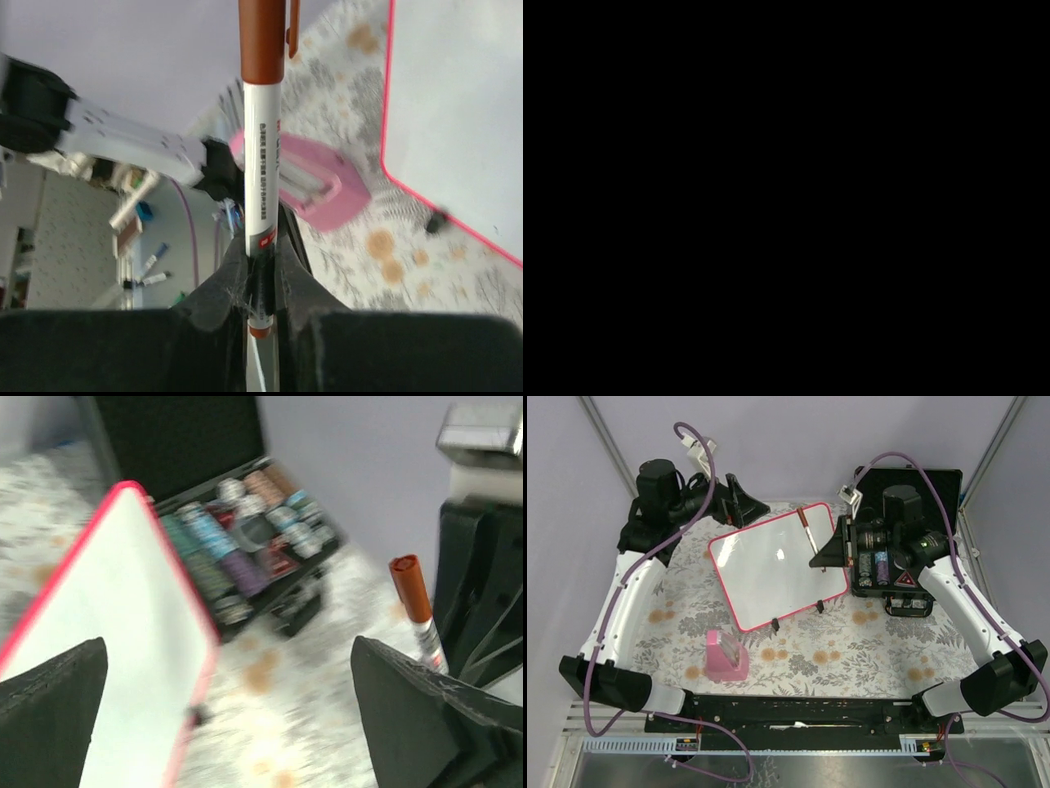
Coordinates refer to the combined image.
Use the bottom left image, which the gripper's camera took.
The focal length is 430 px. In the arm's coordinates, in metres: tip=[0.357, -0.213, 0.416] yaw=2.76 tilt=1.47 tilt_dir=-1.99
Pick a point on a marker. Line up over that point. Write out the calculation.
Marker: at (416, 611)
Where the gripper would land: (99, 785)
Error right in the picture ≈ 0.099 m
Error up in the picture ≈ 0.041 m
Picture right, in the arm's axes = (cos(yaw), sin(yaw)) = (cos(2.76), sin(2.76)) = (-0.928, 0.372)
Picture up, in the arm's axes = (-sin(yaw), cos(yaw)) = (-0.372, -0.928)
Move = error right · picture right + error up · picture up = 0.099 · (-0.928, 0.372) + 0.041 · (-0.372, -0.928) = (-0.107, -0.001) m
Goal = tip + move = (0.357, -0.213) + (-0.107, -0.001) = (0.250, -0.214) m
Distance to move = √((-0.107)² + (-0.001)²) = 0.107 m
Lined up before moving (within 0.02 m)? 0.107 ≥ 0.02, so no
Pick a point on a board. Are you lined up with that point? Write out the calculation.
Board: at (129, 639)
Where the gripper would land: (99, 785)
Error right in the picture ≈ 0.000 m
Error up in the picture ≈ 0.120 m
Picture right, in the arm's axes = (cos(yaw), sin(yaw)) = (cos(2.76), sin(2.76)) = (-0.928, 0.372)
Picture up, in the arm's axes = (-sin(yaw), cos(yaw)) = (-0.372, -0.928)
Move = error right · picture right + error up · picture up = 0.000 · (-0.928, 0.372) + 0.120 · (-0.372, -0.928) = (-0.045, -0.111) m
Goal = tip + move = (0.357, -0.213) + (-0.045, -0.111) = (0.312, -0.324) m
Distance to move = √((-0.045)² + (-0.111)²) = 0.120 m
Lined up (within 0.02 m)? 0.120 ≥ 0.02, so no
